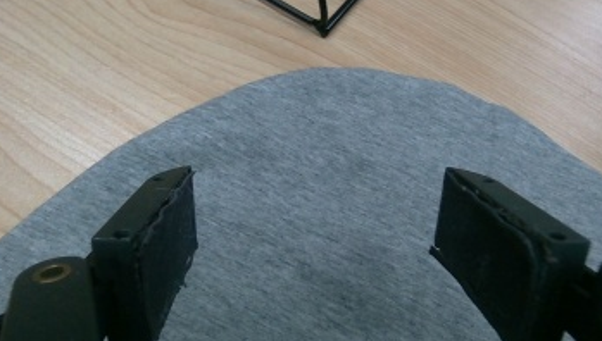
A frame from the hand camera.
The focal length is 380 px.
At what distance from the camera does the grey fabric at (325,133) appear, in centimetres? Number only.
14.6
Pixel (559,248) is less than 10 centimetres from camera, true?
yes
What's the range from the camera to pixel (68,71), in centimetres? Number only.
14.4
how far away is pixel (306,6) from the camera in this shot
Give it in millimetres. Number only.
182
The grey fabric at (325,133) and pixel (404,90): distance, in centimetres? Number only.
4.2
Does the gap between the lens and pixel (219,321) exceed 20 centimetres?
no
